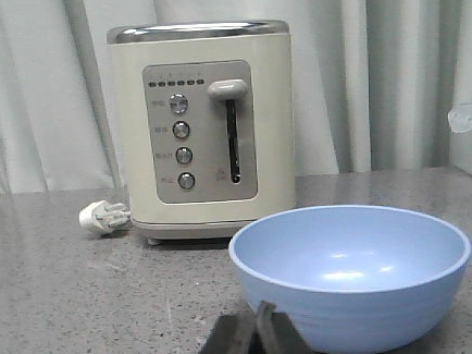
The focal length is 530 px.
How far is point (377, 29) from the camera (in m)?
0.666
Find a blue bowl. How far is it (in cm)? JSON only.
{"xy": [365, 277], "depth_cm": 35.4}
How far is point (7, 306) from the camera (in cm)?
37.8
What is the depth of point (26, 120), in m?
0.680
